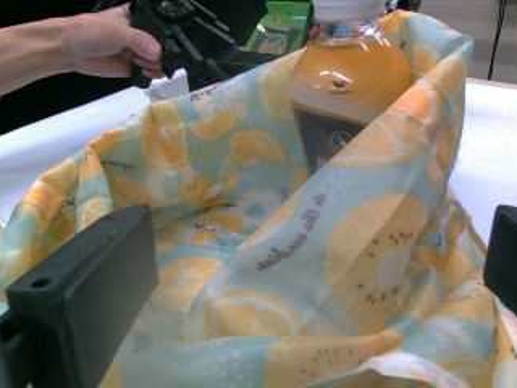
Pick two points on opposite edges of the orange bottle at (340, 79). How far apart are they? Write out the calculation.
Physical span ≈ 5.3 cm
Edge pixels: (292, 92), (407, 62)
Span in the image = √((407 − 292)² + (92 − 62)²) = 119 px
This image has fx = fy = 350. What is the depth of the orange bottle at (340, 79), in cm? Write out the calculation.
Distance = focal length × physical span / span in the image = 350 × 5.3 / 119 = 15.6 cm
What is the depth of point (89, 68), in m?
0.381
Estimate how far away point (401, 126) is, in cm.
11.7
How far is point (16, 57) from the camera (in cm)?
35.6
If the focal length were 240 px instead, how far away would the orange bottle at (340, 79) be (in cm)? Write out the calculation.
Distance = focal length × physical span / span in the image = 240 × 5.3 / 119 = 10.7 cm
